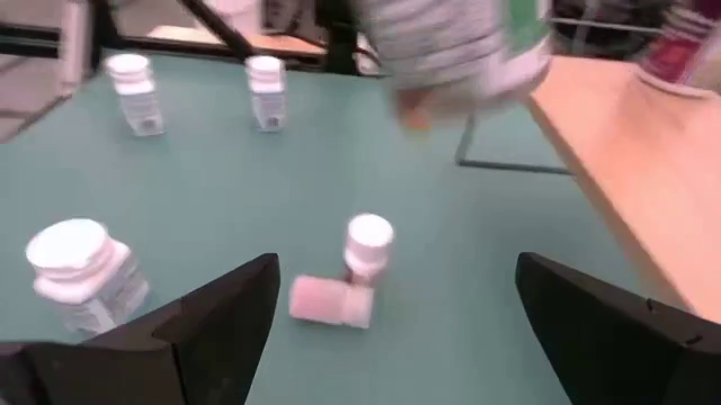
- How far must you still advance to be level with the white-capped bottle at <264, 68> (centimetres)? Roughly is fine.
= 36
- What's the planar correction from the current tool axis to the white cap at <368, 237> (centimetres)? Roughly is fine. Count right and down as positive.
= -1, 6
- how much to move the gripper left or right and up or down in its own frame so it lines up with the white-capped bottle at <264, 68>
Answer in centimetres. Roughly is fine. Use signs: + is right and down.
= -13, -6
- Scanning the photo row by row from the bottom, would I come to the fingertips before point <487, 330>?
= nope
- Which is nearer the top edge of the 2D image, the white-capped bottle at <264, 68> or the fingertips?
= the white-capped bottle at <264, 68>
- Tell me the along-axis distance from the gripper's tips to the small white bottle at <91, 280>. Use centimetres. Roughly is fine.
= 10
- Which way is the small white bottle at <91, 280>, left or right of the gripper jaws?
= left
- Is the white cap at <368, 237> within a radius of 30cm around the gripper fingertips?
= yep
